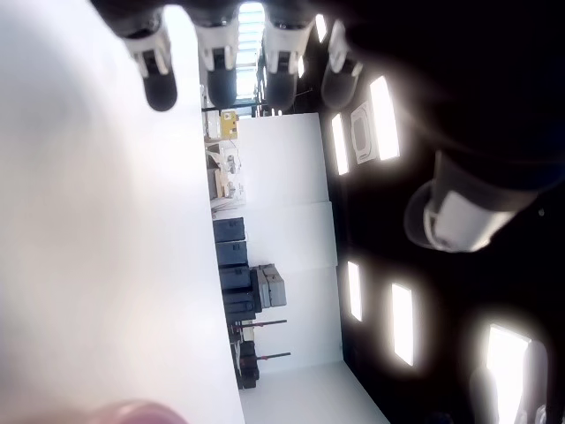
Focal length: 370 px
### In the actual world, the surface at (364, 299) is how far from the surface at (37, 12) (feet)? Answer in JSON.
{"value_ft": 11.2}

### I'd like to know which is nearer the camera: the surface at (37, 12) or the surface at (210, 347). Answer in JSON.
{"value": "surface at (37, 12)"}

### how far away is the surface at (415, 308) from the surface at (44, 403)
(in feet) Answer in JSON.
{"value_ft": 9.1}

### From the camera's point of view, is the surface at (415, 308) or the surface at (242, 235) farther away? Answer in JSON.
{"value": "surface at (242, 235)"}

